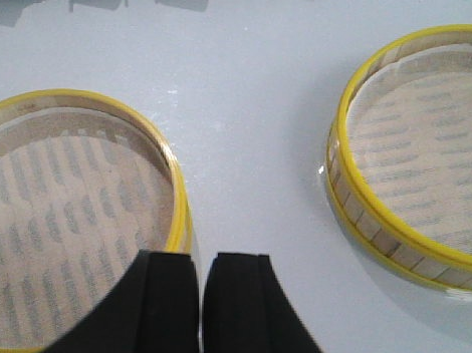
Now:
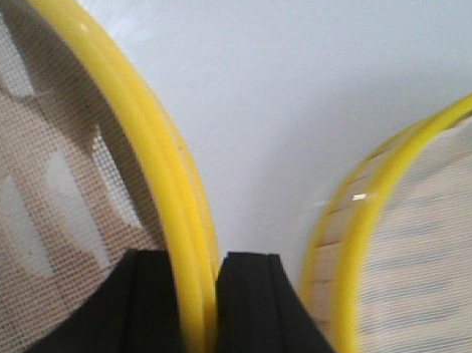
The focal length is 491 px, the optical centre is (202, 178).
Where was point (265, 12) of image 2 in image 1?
[296, 26]
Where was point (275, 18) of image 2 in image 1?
[302, 28]
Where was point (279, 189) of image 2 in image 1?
[310, 112]
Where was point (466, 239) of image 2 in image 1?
[419, 119]
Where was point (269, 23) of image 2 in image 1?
[298, 31]
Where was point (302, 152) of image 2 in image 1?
[322, 93]
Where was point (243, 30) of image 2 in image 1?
[283, 36]
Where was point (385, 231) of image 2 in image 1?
[369, 116]
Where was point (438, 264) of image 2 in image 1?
[402, 132]
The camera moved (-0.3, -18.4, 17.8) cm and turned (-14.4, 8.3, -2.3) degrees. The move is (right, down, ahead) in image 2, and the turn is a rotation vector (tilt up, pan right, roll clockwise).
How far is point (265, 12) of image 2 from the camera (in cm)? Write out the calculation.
Same point in image 1: (296, 26)
Lens distortion: small
Corrected for the turn = (296, 26) rotated by (14.4, -8.3, 2.3) degrees = (239, -116)
Disparity in y = -116 - 12 = -128 px
Pixels from centre = -116 - 178 = -294 px
Depth = (focal length × move down - pixels from centre × move ahead) / disparity = (491 × (-18.4) - (-294) × 17.8) / (-128) = (-9034.4 - (-5233.2)) / (-128) = -3801.2 / (-128) = 29.7 cm
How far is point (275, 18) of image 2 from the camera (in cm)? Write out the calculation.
Same point in image 1: (302, 28)
Lens distortion: small
Corrected for the turn = (302, 28) rotated by (14.4, -8.3, 2.3) degrees = (246, -113)
Disparity in y = -113 - 18 = -131 px
Pixels from centre = -113 - 178 = -291 px
Depth = (focal length × move down - pixels from centre × move ahead) / disparity = (491 × (-18.4) - (-291) × 17.8) / (-131) = (-9034.4 - (-5179.8)) / (-131) = -3854.6 / (-131) = 29.4 cm
